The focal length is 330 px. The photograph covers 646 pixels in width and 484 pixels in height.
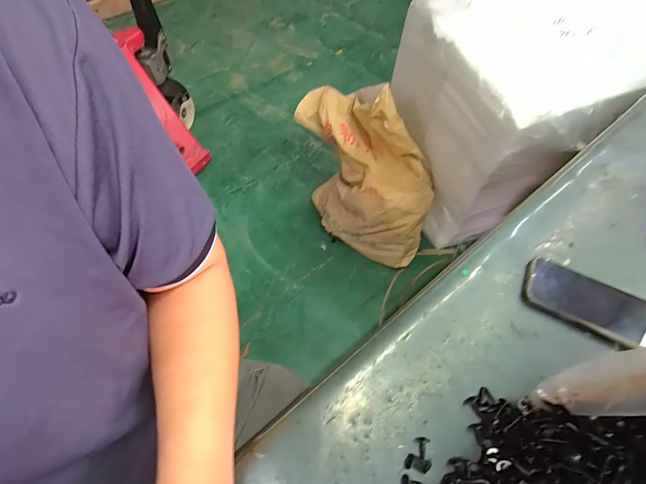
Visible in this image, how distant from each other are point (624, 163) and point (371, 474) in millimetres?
632

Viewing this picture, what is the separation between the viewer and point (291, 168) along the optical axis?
5.197 ft

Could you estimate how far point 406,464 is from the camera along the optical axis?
0.32m

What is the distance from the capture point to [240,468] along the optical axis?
315 mm

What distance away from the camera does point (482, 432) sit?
0.34 m

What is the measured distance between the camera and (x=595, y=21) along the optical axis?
88.7cm

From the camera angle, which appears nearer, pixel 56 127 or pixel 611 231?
pixel 56 127

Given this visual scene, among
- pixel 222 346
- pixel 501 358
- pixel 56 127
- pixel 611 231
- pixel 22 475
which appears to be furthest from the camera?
pixel 611 231

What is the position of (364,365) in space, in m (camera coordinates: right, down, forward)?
(0.046, 0.138, 0.371)

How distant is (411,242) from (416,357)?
88.9 cm

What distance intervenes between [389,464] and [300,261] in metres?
0.99

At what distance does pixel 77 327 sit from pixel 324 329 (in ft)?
3.32

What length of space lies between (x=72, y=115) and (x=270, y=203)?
1.30 meters

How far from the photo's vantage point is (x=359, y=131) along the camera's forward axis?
4.049 ft

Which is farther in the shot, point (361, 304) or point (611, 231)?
point (361, 304)

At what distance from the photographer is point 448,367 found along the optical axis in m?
0.37

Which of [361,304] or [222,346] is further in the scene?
[361,304]

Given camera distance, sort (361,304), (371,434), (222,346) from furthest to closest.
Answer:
(361,304) → (371,434) → (222,346)

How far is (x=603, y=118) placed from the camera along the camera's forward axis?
2.579 feet

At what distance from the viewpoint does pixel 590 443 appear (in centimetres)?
29.1

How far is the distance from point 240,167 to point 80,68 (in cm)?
145.0

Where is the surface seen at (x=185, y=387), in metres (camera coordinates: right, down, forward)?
(-0.114, 0.121, 0.277)

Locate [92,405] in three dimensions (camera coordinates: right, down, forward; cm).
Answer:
(-16.1, 11.4, 23.3)
